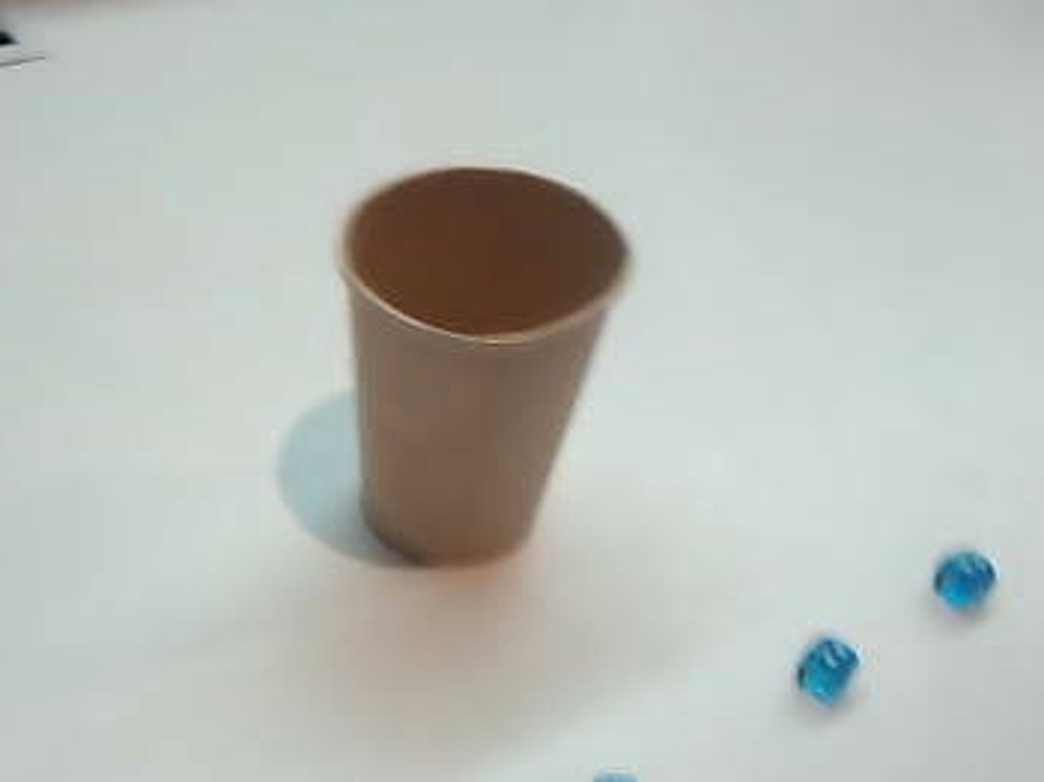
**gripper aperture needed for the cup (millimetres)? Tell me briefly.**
About 61 millimetres across.

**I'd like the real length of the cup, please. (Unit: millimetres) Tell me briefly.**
Around 108 millimetres, longest side.

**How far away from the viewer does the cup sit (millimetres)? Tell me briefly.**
Estimated at 310 millimetres.

